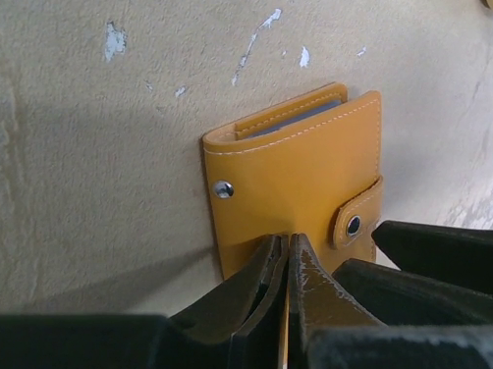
the wallet left/right from fingers (centimetres) ... right by 0.2
the wallet depth (centimetres) ... 14.3
